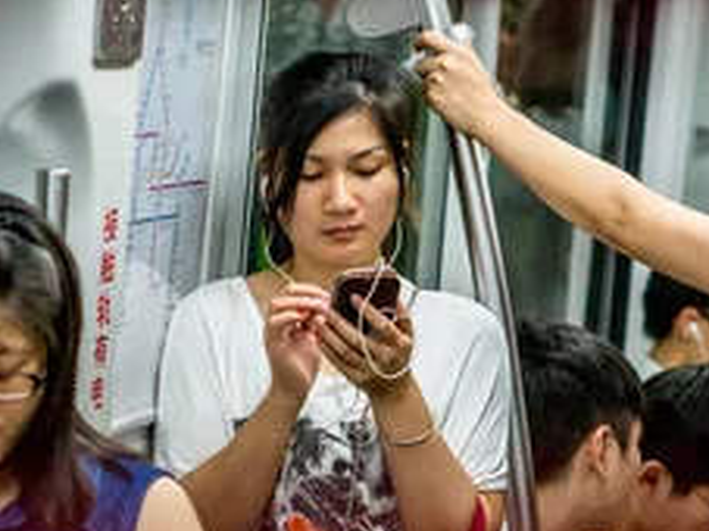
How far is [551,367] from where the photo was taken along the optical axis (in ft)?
7.93

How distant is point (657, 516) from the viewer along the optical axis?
8.17ft

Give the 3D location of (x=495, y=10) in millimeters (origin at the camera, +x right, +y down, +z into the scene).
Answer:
(159, -289, 2457)

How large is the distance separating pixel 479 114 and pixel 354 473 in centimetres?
42

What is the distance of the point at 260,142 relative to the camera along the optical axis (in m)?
2.19

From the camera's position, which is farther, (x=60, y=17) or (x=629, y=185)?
(x=629, y=185)

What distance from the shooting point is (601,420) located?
2.46 m

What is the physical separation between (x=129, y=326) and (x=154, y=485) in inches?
6.2

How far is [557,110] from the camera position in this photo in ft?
8.25

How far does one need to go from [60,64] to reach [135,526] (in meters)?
0.45

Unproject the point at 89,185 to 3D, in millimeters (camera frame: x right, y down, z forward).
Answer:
(-256, -77, 2098)

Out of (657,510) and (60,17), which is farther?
(657,510)

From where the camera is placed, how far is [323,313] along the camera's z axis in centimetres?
218

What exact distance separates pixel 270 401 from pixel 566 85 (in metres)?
0.61

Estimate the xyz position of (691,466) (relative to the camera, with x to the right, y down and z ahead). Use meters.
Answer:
(0.39, 0.23, 2.50)

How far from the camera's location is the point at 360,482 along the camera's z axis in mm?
2223

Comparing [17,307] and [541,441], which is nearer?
[17,307]

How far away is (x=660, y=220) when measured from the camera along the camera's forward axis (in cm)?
243

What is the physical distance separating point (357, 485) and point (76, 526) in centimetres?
30

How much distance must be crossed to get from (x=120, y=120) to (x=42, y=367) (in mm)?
258

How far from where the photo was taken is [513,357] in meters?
2.37
